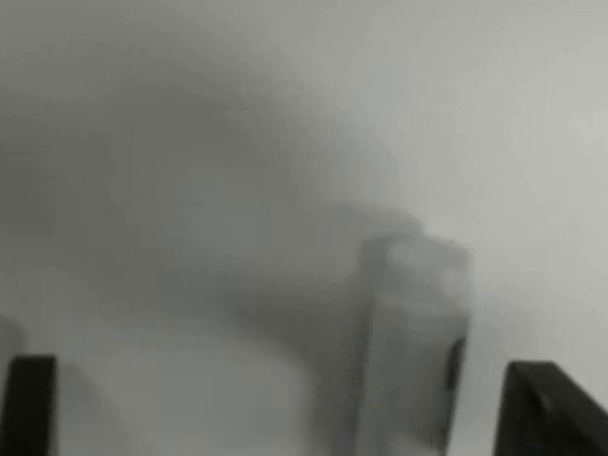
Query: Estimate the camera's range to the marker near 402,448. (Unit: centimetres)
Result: 18.7 cm
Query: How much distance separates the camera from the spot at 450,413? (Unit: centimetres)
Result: 18.9 cm
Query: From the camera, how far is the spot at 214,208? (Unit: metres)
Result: 0.166 m
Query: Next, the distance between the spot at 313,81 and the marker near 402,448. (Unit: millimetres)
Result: 66 mm
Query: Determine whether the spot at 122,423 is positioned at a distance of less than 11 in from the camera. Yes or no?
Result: yes
